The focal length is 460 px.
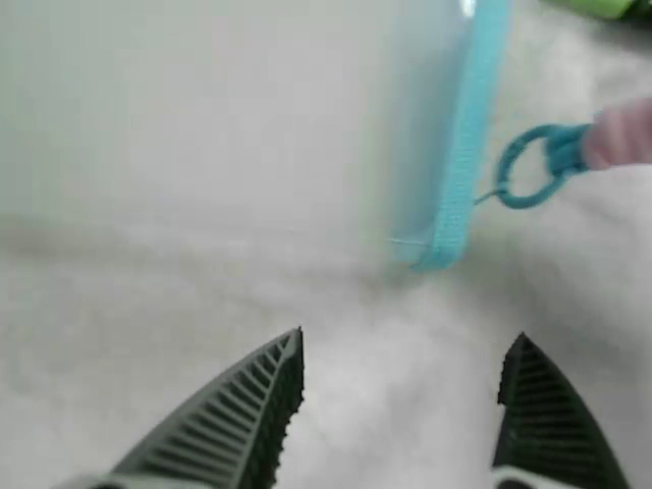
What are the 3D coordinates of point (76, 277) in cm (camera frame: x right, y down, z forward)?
(-10.1, 1.2, 18.8)

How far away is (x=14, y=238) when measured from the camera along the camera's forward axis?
186mm

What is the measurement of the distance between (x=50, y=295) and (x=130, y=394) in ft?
0.169

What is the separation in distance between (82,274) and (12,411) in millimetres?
64

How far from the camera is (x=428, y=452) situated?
19.4cm

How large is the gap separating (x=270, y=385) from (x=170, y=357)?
0.097 metres

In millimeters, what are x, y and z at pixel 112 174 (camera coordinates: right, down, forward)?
(-85, -29, 184)

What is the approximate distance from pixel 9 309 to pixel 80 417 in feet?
0.172

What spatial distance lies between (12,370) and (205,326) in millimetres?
80

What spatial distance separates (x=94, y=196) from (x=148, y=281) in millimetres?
40

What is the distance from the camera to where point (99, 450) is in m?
0.193

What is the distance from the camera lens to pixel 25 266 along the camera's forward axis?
18.7 centimetres

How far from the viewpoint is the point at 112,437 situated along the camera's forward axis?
192mm

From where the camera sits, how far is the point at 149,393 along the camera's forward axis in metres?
0.189

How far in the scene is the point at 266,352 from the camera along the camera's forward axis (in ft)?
0.383

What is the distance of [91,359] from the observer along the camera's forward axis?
0.188 meters

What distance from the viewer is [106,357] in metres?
0.188

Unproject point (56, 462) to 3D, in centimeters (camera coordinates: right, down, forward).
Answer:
(-11.3, 9.0, 19.4)
